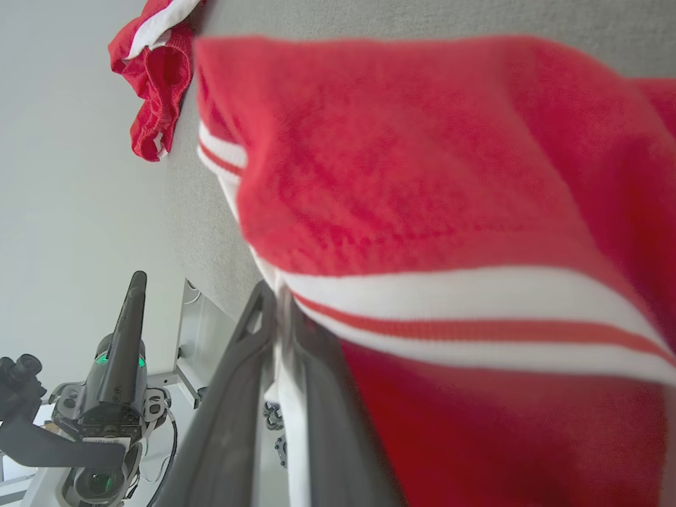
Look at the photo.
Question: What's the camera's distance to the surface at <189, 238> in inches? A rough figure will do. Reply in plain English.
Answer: The surface at <189, 238> has a depth from the camera of 17 inches.

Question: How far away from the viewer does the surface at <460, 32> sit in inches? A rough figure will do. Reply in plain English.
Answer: In this image, the depth of the surface at <460, 32> is roughly 6 inches.

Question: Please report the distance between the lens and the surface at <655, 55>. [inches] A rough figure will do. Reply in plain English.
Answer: The surface at <655, 55> has a depth from the camera of 5 inches.

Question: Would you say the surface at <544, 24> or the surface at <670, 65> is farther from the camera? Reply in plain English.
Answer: In this photo, of the surface at <544, 24> and the surface at <670, 65>, the more distant one is the surface at <544, 24>.

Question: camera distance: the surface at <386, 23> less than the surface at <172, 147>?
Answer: yes

